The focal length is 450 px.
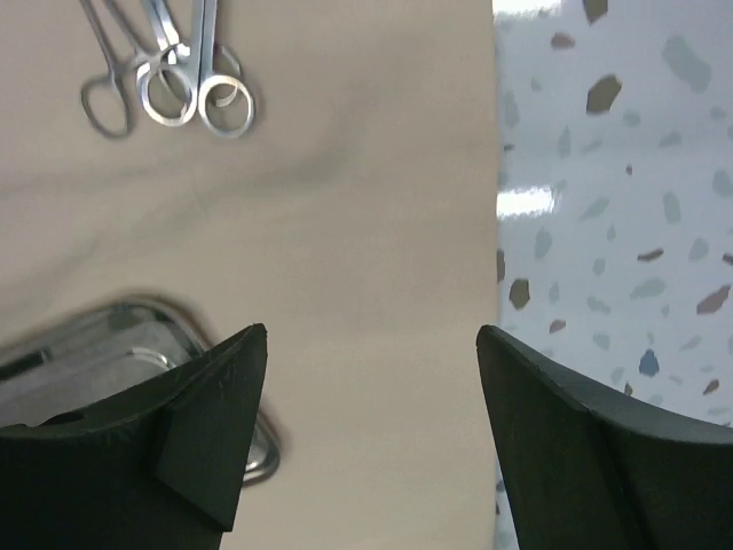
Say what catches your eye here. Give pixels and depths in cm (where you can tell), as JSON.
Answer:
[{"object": "cloth", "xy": [367, 172], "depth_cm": 23.5}, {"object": "scissor rings", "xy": [172, 94]}]

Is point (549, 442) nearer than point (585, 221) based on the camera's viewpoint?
Yes

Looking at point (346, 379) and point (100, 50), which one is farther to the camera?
point (346, 379)

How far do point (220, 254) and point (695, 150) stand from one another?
259 millimetres

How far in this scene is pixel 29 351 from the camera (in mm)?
286

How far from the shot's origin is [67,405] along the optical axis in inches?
12.03

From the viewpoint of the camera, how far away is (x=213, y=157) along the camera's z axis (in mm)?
232

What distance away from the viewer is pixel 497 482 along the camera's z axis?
333mm

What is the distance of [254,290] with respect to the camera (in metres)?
0.266

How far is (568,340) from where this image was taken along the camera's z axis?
0.280m

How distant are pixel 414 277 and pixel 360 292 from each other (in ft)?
0.107

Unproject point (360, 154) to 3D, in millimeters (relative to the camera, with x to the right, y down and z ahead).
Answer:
(-8, -66, 231)

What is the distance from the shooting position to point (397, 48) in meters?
0.209

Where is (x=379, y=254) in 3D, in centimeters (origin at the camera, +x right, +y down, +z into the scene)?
(0.2, -1.5, 25.5)

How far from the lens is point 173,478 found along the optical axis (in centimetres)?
8.2

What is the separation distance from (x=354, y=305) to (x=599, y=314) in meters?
0.148

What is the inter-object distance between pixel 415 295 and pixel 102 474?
0.214m

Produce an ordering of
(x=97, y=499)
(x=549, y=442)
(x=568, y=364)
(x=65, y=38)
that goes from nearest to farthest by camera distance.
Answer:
(x=97, y=499), (x=549, y=442), (x=65, y=38), (x=568, y=364)
